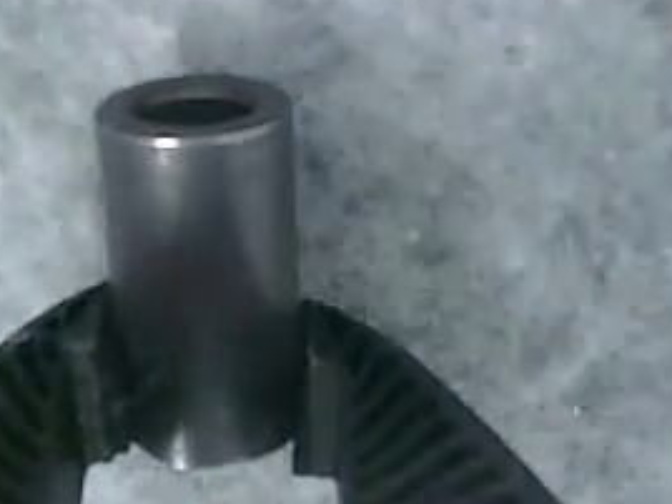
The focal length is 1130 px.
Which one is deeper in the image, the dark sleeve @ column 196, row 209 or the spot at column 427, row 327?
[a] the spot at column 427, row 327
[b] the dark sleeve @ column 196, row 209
[a]

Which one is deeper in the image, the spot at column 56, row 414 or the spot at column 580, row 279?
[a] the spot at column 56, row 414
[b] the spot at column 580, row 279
[b]

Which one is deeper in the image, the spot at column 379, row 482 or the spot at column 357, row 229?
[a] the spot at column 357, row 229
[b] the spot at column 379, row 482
[a]

